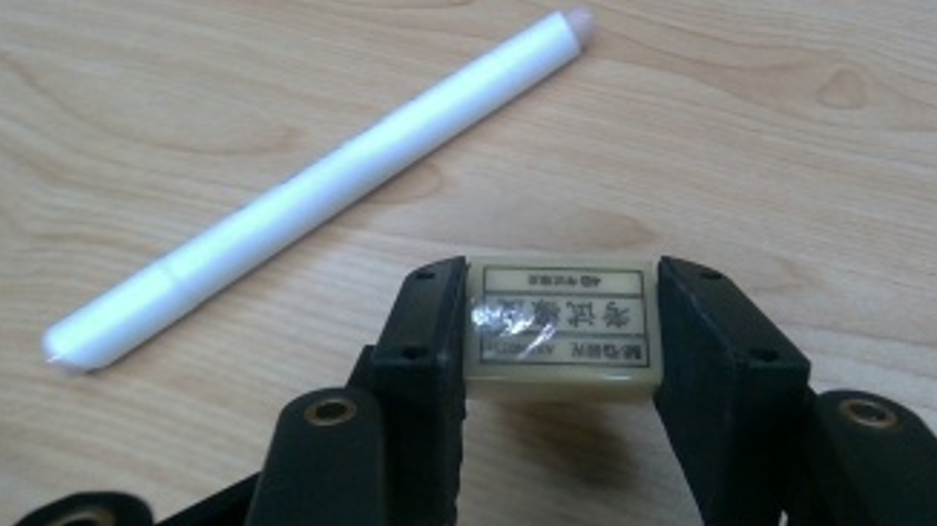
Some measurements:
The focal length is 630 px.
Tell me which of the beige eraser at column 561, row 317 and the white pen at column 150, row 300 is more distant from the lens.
the white pen
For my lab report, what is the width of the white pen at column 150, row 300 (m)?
about 0.011 metres
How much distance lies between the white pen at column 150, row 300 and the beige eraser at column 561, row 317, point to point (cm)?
about 9.0 centimetres
